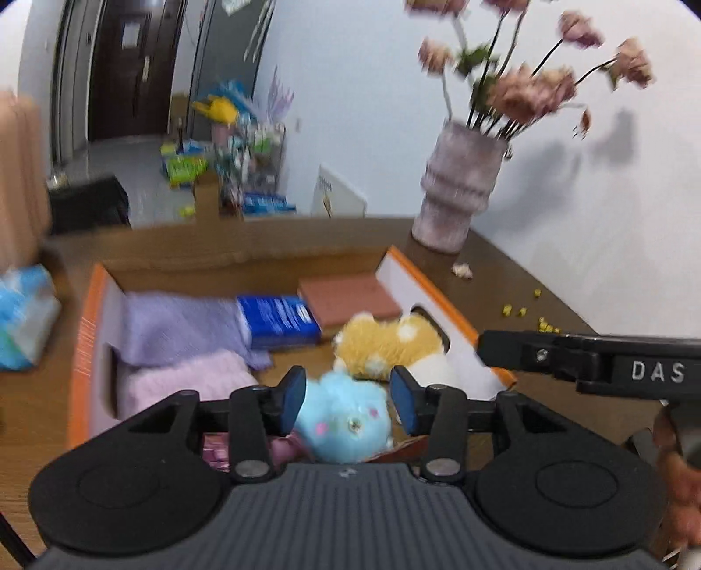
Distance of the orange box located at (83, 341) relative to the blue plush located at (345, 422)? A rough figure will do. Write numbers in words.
One hundred ninety-seven millimetres.
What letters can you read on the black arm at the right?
DAS
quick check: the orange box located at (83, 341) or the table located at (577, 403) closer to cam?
The orange box.
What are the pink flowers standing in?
A ribbed vase
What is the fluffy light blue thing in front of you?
It looks like a plush toy.
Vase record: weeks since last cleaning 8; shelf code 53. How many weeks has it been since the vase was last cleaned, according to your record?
The vase was last cleaned 8 weeks ago.
